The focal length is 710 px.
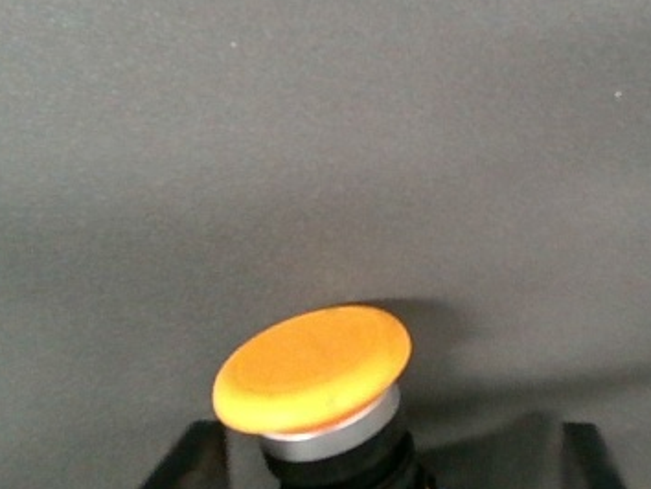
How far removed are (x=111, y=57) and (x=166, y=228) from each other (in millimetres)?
37

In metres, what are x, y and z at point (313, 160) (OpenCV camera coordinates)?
(-0.002, -0.017, 0.150)

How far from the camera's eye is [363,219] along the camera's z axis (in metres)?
0.15

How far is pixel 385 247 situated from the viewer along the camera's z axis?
0.502 ft

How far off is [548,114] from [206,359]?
93mm

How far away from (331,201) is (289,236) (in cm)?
1.2

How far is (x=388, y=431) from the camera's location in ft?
0.47

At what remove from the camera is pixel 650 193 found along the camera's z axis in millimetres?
140

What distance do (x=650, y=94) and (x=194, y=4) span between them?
0.305ft

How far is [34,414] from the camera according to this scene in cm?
17.9

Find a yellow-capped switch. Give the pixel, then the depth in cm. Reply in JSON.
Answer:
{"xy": [326, 456], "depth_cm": 13.9}

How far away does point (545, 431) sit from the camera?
0.527ft

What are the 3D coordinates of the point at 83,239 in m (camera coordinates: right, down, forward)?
(-0.052, -0.001, 0.163)

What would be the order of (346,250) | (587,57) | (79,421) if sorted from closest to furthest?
(587,57), (346,250), (79,421)

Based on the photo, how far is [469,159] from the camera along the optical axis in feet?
0.47

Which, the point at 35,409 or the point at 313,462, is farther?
the point at 35,409

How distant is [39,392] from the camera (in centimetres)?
17.7
